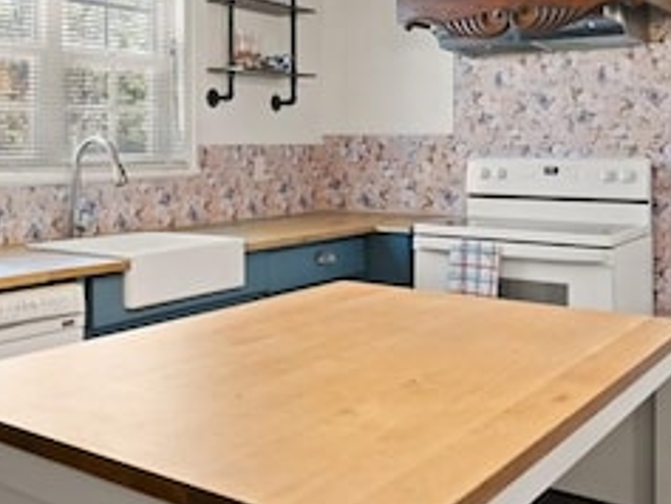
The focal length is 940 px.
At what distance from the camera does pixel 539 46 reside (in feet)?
13.3

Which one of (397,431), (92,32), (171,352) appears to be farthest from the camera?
(92,32)

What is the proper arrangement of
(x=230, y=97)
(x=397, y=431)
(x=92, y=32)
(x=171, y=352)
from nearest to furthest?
(x=397, y=431)
(x=171, y=352)
(x=92, y=32)
(x=230, y=97)

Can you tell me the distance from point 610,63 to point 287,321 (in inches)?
102

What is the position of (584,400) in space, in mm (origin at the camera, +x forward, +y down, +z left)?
(1432, 204, -344)

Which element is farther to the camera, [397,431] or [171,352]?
[171,352]

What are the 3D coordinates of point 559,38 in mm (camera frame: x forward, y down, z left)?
(3874, -869, -881)

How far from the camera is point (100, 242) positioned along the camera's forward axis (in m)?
3.16

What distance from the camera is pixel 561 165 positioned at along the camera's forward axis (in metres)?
4.06

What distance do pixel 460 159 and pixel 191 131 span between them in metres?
1.28

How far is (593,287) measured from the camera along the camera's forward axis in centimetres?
355

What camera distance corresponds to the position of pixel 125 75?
359cm

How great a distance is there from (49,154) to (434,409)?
2.28 meters

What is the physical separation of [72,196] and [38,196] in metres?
0.14

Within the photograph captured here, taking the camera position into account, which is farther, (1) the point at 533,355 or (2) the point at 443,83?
(2) the point at 443,83

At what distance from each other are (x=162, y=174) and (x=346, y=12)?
148 cm

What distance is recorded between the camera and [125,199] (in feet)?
11.6

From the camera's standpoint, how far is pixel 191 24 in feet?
12.5

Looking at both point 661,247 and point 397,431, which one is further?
point 661,247

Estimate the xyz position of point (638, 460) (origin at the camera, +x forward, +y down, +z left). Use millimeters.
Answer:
(2120, 420, -611)

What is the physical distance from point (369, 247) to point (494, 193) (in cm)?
60

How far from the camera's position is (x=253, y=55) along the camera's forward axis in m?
4.16

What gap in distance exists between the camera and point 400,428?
1.27 m
